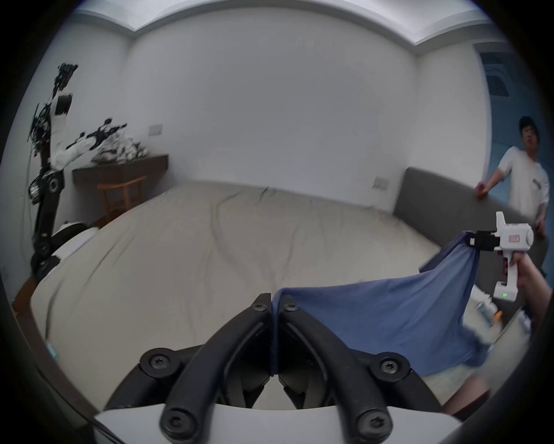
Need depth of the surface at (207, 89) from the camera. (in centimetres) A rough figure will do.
~99 cm
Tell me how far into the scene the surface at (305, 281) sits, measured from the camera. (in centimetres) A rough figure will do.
~47 cm
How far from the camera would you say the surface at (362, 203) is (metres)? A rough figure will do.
~1.42 m
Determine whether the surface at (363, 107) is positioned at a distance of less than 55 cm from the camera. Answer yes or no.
no
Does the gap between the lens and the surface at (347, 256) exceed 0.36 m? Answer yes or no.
yes
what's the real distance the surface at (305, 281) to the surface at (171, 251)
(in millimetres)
~450 mm
